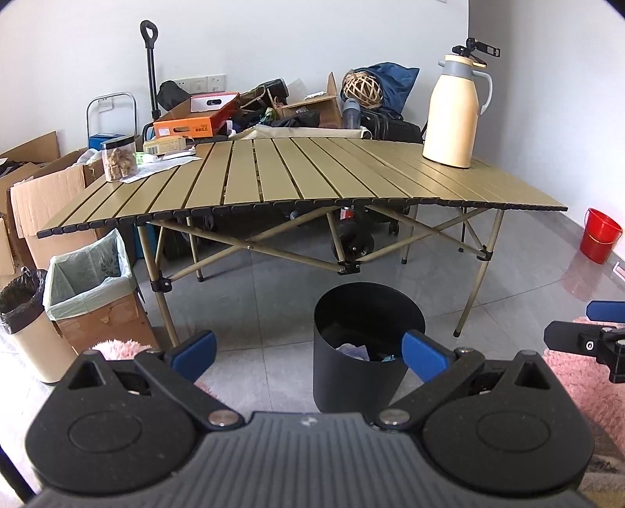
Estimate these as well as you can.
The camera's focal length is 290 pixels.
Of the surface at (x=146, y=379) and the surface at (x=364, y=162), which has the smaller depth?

Going with the surface at (x=146, y=379).

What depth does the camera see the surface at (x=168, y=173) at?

564 mm.

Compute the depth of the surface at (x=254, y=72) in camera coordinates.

1195 mm from the camera.

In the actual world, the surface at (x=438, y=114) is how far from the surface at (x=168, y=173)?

Just about 689 mm.

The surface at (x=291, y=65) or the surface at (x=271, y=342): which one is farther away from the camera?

The surface at (x=291, y=65), I'd say.

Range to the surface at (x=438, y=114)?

657 mm from the camera.

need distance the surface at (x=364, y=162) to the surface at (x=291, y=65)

Approximately 951 mm.

